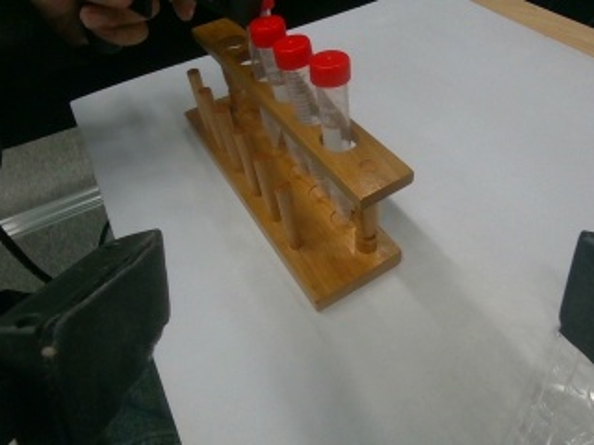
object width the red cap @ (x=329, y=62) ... 1.9 cm
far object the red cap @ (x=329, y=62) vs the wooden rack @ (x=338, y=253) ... the wooden rack
